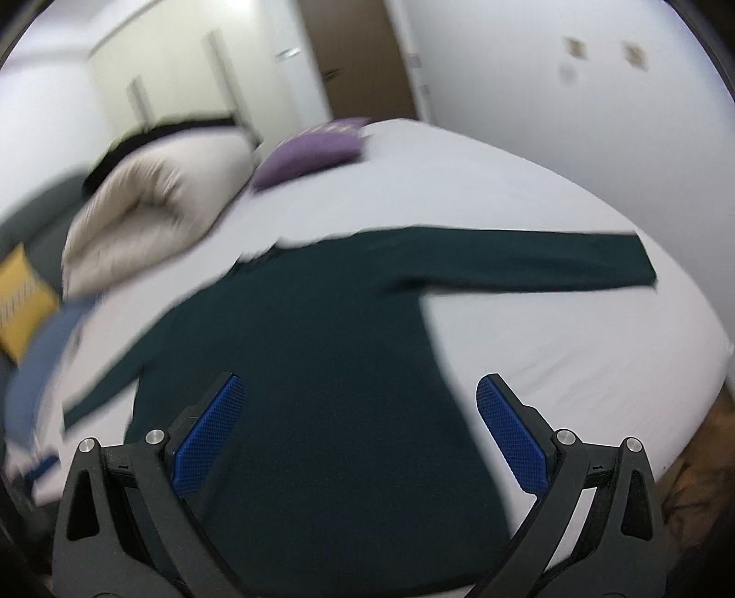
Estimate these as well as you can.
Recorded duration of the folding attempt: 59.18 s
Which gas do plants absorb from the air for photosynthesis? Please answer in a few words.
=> Carbon dioxide
Would you say the sweater at column 322, row 358 sits under 60 cm away from the camera? Yes or no?
=> yes
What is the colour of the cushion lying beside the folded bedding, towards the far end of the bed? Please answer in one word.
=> Purple
Length of the straight line joining the spot at column 166, row 293 and the sweater at column 322, row 358 (cm)? Roughly is fine. Number only.
=> 51
whether the spot at column 440, row 257 is farther from the viewer than the spot at column 446, row 440
Yes or no?
=> yes
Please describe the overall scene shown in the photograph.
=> A long-sleeved garment is spread out on a white-covered bed, with its sleeves extended to either side. Folded bedding and a cushion rest further back on the bed, and a door and pale cupboards are visible in the background. Two gripper fingers are in the foreground.
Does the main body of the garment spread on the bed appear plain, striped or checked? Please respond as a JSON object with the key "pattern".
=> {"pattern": "plain"}
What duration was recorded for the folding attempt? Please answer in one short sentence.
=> The recorded duration of the folding attempt was 59.18 s.
